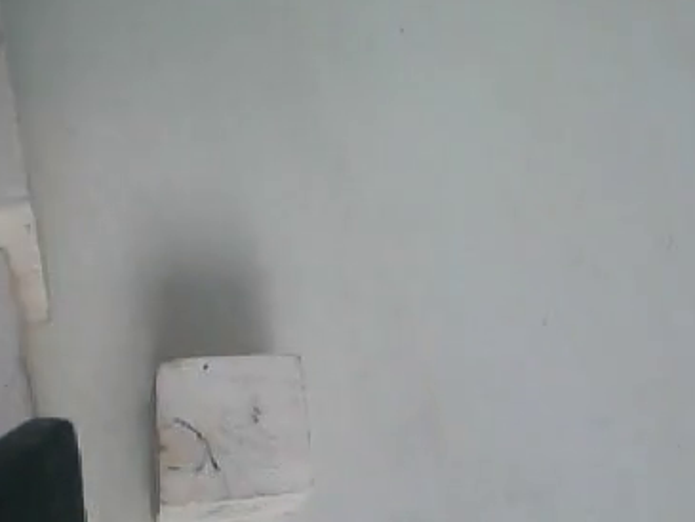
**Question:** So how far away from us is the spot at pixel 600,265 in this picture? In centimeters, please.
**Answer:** About 34.5cm

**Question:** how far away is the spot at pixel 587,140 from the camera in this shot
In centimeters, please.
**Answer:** About 36.8cm

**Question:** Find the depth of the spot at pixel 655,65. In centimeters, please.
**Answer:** About 39.2cm

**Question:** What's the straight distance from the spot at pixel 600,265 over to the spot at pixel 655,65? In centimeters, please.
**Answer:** About 10.4cm

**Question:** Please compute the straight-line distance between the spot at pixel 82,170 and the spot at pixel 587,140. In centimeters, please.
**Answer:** About 19.1cm

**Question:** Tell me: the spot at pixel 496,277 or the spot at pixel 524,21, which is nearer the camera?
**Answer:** The spot at pixel 496,277

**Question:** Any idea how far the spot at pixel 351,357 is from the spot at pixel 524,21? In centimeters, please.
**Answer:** About 16.8cm

